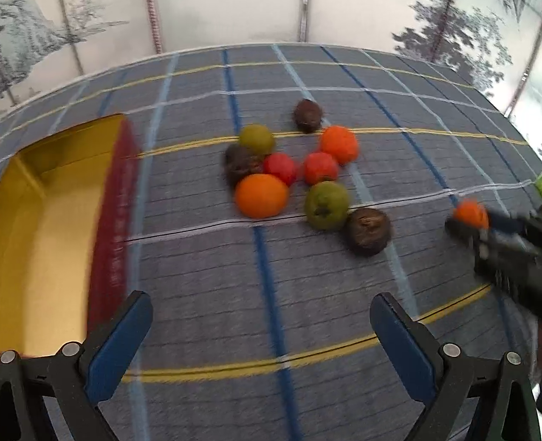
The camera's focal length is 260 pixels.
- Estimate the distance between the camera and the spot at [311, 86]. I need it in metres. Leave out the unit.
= 0.347
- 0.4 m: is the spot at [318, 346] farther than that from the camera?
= no
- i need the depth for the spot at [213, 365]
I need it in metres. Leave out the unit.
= 0.145
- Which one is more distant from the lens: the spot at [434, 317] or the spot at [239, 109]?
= spot at [239, 109]
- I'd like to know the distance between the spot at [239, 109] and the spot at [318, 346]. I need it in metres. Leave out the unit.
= 0.275
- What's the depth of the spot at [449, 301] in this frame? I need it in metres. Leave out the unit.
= 0.170
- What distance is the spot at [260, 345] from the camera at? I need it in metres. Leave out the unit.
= 0.154
